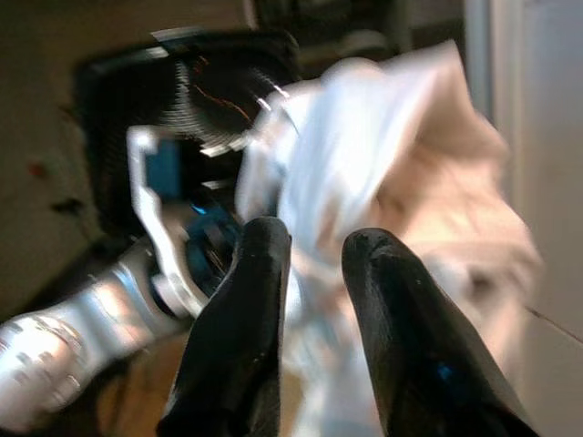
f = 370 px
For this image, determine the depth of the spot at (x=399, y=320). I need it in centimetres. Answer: 6.6 cm
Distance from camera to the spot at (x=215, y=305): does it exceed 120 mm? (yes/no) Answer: no
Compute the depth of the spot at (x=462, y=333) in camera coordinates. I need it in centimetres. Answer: 6.2 cm
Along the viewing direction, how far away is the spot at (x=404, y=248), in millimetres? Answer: 84 mm
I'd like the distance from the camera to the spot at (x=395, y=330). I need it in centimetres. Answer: 6.5 cm
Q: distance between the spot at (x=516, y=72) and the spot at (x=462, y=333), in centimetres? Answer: 35.6 cm
